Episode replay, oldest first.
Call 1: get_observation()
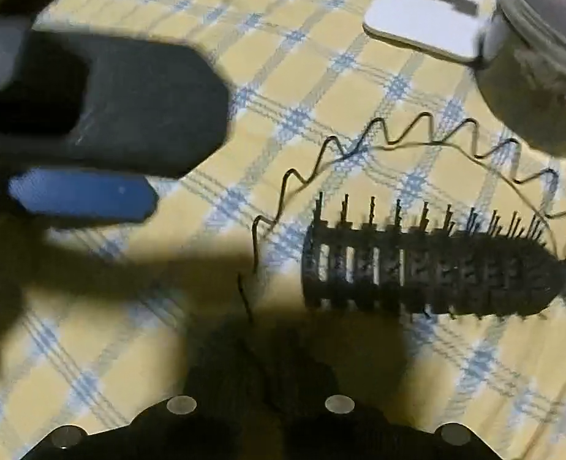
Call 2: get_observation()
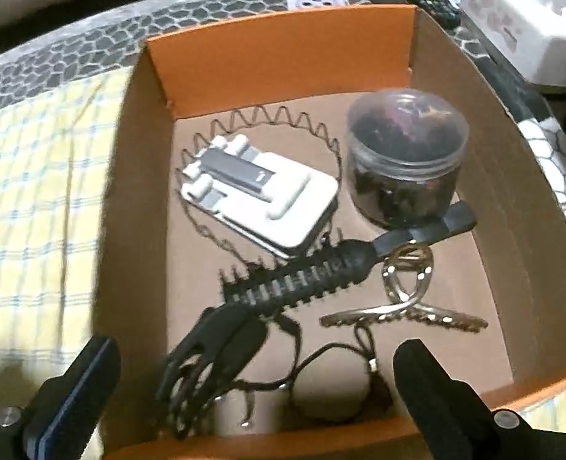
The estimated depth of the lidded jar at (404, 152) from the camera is 22cm.
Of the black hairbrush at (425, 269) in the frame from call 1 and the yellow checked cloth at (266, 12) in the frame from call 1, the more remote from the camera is the yellow checked cloth.
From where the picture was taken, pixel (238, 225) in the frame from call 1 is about 14cm away.
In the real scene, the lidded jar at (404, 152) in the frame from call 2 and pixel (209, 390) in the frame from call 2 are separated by 19cm, point to point.
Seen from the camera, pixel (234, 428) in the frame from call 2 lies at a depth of 21cm.
